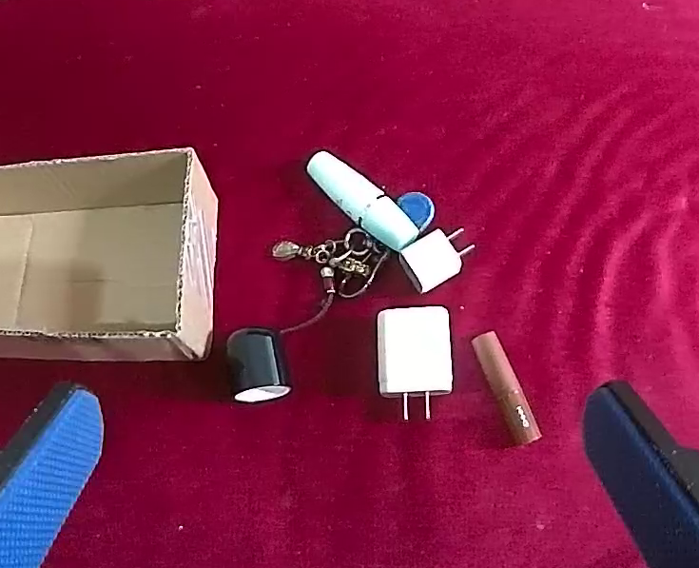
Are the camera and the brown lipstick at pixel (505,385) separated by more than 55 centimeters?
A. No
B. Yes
A. No
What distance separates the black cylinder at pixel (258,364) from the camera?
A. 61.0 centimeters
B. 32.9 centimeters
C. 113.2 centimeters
B. 32.9 centimeters
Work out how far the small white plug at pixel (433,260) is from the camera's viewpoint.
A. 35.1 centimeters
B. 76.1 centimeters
A. 35.1 centimeters
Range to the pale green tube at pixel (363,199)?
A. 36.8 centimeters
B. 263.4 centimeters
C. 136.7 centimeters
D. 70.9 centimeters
A. 36.8 centimeters
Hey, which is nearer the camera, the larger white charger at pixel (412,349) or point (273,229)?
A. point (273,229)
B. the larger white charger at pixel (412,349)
B. the larger white charger at pixel (412,349)
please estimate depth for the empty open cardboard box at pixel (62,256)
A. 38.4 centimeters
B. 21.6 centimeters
A. 38.4 centimeters
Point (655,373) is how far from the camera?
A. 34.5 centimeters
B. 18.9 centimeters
A. 34.5 centimeters
